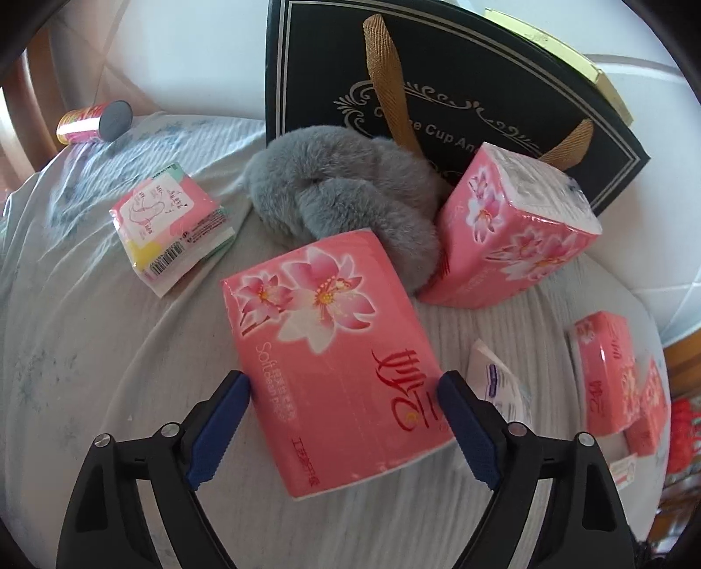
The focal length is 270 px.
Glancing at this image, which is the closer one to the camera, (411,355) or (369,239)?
(411,355)

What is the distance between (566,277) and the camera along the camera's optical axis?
248mm

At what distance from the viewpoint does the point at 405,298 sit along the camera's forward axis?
12.7cm

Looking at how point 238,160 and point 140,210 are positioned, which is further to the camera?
point 238,160

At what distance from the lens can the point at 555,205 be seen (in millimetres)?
99

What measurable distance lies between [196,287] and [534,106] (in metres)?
0.25

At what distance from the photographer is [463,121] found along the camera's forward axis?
0.437ft

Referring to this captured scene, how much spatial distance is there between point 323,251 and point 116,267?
18.4cm

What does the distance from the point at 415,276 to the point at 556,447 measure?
116mm

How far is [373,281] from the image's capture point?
0.13 metres

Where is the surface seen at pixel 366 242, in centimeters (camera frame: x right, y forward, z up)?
(1.0, 13.6, 2.8)

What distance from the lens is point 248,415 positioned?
0.14 metres

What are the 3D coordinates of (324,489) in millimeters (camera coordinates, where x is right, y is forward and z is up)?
(-9, 94, -83)

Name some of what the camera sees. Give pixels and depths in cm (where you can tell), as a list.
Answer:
- white sachet [495, 381]: 15.8 cm
- pink can [91, 122]
- grey furry slipper [332, 192]: 14.1 cm
- black gift bag [460, 96]: 11.8 cm
- bed [88, 350]
- small pink-and-yellow wrapped packet [171, 228]: 14.1 cm

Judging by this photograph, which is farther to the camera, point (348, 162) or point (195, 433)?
point (348, 162)

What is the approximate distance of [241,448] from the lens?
0.444ft

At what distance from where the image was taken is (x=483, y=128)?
0.13 m

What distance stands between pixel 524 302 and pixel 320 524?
24.5 cm
